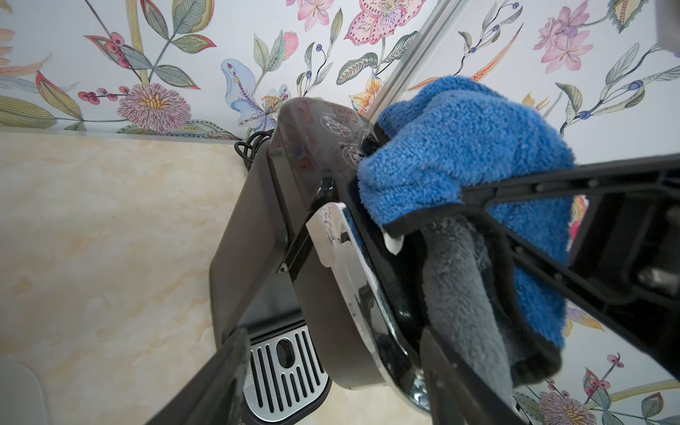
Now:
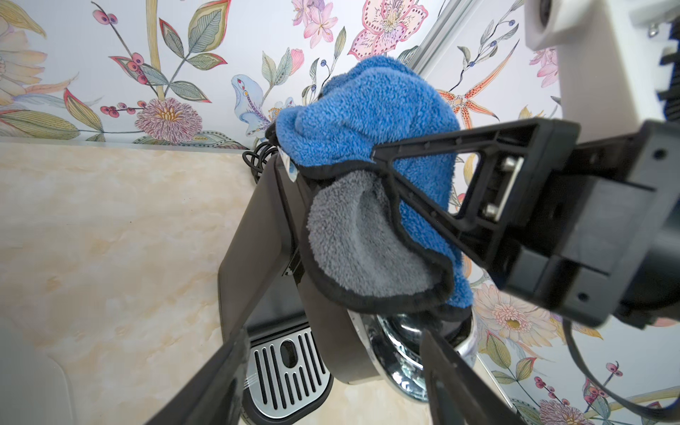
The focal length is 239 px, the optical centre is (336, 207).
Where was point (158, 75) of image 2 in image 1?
[141, 58]
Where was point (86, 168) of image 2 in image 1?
[63, 158]
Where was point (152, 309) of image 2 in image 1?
[138, 309]
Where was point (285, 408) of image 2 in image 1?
[282, 411]
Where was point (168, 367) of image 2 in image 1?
[155, 370]
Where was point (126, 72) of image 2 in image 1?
[105, 53]
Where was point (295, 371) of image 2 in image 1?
[293, 371]
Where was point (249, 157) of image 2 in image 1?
[241, 148]
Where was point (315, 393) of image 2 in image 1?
[313, 394]
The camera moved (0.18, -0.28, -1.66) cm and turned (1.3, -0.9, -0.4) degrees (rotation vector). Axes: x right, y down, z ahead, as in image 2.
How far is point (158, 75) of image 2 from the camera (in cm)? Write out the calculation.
In image 1: (141, 58)
Lens distortion: small, but non-square pixels can throw off triangulation
Depth ≈ 33.4 cm
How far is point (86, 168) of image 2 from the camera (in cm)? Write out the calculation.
In image 1: (63, 158)
Lens distortion: small
Without the rotation = (63, 158) rotated by (-1.3, 0.9, 0.4) degrees = (73, 163)
Shift in x = 73 − 86 = -13 px
Pixels from centre = 73 − 336 = -263 px
Depth = (focal length × move right − pixels from centre × move ahead) ÷ shift = (239 × 0.18 − (-263) × (-1.66)) ÷ (-13) = (43.02 − 436.58) ÷ (-13) = -393.56 ÷ (-13) = 30.3 cm
